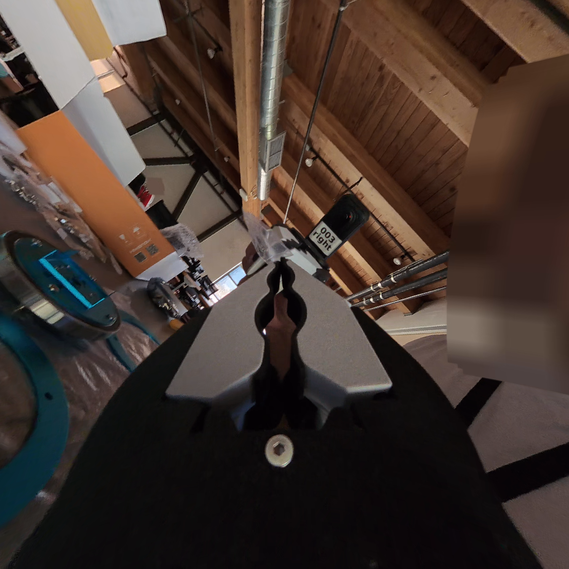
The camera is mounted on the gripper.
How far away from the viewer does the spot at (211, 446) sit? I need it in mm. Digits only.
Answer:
50
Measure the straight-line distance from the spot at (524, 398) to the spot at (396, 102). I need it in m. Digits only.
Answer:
3.131
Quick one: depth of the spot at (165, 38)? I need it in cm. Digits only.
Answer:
462.5
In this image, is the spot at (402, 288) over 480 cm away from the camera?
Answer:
No.
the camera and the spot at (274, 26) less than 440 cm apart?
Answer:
Yes.
